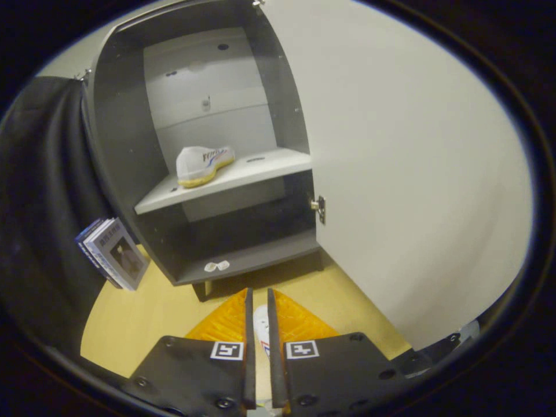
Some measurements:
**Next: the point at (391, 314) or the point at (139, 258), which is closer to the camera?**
point at (391, 314)

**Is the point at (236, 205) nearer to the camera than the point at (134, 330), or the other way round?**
point at (134, 330)

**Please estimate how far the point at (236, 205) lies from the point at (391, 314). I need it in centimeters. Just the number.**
53.5

